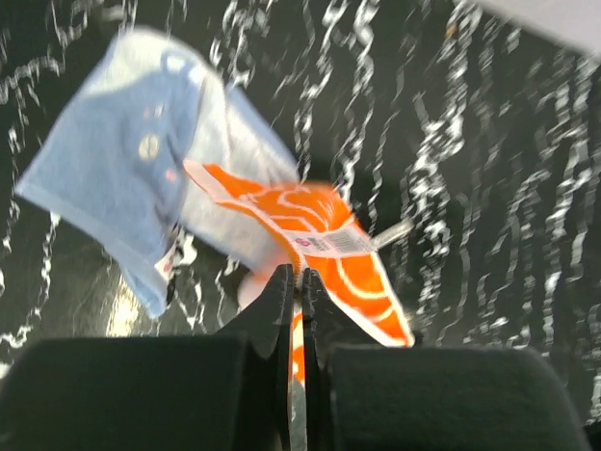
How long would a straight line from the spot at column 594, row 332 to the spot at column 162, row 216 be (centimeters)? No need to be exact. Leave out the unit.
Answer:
59
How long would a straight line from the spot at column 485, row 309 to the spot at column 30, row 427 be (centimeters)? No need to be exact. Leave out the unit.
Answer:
53
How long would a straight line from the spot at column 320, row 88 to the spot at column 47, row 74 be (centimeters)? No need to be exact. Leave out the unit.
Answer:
28
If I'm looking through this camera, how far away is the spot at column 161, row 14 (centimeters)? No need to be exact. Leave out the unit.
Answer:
41
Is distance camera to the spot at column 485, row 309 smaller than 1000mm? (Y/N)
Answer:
Y.
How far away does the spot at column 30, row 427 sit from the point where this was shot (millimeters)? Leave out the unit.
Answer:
30
